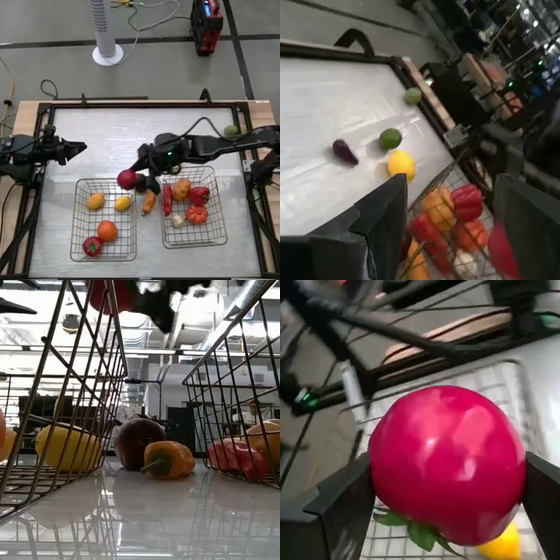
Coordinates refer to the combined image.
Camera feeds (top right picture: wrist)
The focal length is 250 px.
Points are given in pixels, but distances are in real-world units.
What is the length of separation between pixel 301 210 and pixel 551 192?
32.1cm

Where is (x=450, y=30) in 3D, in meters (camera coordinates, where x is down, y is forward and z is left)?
(-1.902, 4.378, -0.539)

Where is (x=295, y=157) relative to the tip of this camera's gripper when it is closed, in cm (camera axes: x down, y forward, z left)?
(0.6, 27.5, 20.0)

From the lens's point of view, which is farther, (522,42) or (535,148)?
(522,42)

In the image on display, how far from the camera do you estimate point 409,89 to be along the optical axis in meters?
0.75

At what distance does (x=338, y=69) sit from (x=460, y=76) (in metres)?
1.66

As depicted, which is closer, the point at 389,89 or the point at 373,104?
the point at 373,104

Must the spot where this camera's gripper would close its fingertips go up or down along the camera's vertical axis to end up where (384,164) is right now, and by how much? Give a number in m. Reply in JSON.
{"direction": "down", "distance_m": 0.031}

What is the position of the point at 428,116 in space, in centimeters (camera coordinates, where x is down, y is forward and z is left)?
(-7.1, 79.0, -2.6)

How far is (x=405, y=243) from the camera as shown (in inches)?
14.42

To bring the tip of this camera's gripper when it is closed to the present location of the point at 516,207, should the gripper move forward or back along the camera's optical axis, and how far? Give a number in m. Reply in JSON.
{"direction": "back", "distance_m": 0.024}

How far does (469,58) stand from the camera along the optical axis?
2058 millimetres

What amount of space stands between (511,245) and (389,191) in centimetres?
4.8

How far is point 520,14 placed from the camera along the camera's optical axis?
3.88 meters

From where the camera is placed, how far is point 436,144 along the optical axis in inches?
29.35

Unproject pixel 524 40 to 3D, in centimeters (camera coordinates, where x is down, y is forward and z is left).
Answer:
(-154.3, 386.3, -161.8)

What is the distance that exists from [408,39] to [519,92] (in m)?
2.23

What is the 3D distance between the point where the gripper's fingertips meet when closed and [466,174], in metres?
0.69

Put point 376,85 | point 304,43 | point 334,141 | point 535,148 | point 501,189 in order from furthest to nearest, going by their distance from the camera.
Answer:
1. point 376,85
2. point 304,43
3. point 334,141
4. point 535,148
5. point 501,189

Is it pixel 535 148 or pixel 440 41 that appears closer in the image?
pixel 535 148

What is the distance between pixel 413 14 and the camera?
473.9cm

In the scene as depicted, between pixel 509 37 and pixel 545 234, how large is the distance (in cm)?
441.8

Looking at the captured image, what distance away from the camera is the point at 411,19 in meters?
4.52

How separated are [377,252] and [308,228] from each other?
31.9 cm

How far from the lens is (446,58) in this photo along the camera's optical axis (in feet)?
15.76

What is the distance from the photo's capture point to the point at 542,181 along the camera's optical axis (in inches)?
11.18

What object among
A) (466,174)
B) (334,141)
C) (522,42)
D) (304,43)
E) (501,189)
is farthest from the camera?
(522,42)
